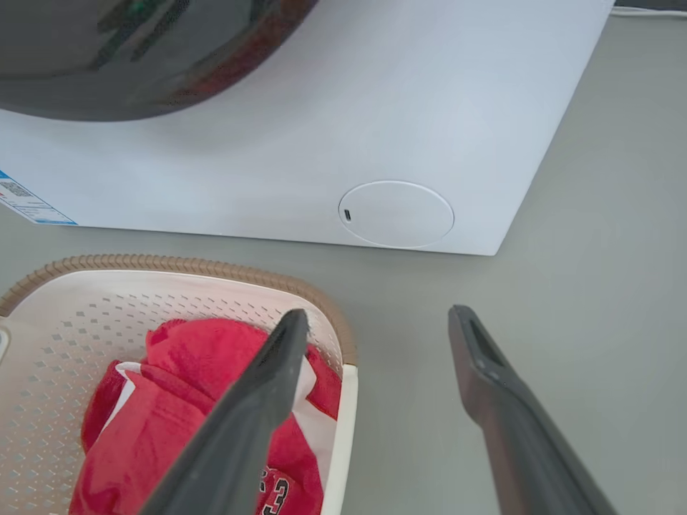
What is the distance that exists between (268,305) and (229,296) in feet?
0.104

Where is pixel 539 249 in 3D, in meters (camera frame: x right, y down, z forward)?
(0.214, -0.008, 0.371)

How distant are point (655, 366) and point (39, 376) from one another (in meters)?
0.550

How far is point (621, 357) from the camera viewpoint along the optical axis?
0.322 m

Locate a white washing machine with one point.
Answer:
[344,143]

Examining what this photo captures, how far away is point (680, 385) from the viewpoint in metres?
0.301

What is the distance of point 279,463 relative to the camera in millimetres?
270

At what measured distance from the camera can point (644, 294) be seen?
342 mm

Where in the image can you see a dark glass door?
(92, 57)

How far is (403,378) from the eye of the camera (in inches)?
13.49

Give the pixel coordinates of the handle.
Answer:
(344, 430)

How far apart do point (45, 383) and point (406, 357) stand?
31.5cm

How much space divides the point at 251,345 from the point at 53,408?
184 millimetres

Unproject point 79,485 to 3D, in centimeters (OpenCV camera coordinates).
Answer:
(-21.1, 18.2, 29.1)

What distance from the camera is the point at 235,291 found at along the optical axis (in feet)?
0.906

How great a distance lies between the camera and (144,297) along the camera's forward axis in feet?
1.028

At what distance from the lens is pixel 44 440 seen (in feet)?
1.004
